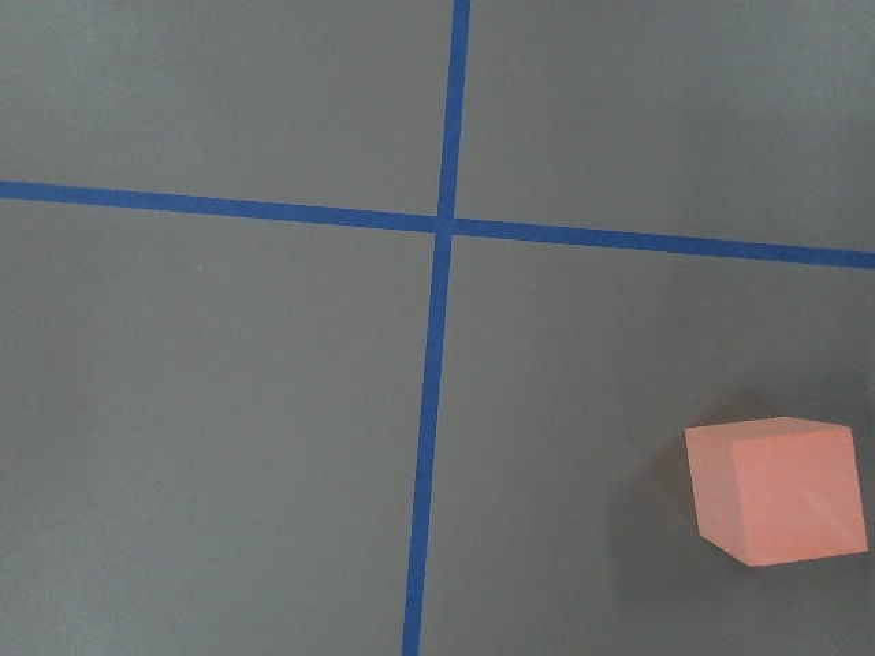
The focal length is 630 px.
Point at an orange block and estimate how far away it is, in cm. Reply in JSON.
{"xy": [777, 491], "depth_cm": 30.8}
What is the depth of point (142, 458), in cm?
36.5
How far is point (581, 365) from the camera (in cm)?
37.0
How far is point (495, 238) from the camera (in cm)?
37.1
